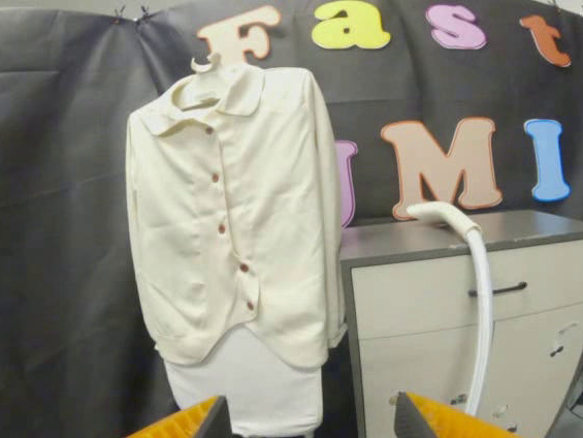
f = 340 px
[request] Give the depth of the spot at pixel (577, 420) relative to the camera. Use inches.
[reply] 31.1 in
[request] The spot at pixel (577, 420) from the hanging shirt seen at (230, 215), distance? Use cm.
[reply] 166.5 cm
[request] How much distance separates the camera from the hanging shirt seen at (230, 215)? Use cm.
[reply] 58.3 cm
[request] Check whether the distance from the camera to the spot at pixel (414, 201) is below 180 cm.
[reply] yes
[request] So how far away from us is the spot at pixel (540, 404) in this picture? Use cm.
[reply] 48.5 cm
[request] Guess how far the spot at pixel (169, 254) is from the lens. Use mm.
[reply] 606 mm
